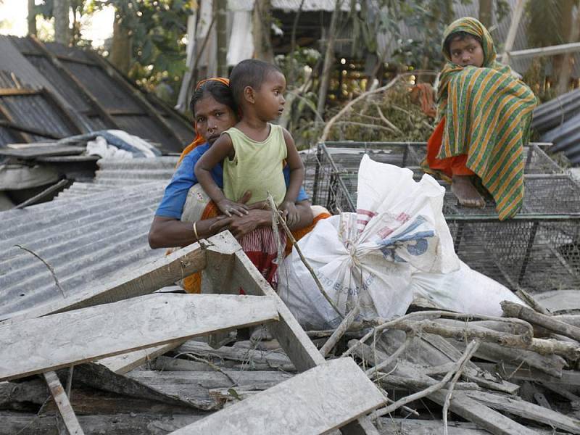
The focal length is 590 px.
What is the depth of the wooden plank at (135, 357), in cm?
194.0
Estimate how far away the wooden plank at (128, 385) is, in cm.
171.7
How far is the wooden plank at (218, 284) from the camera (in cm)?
211.7
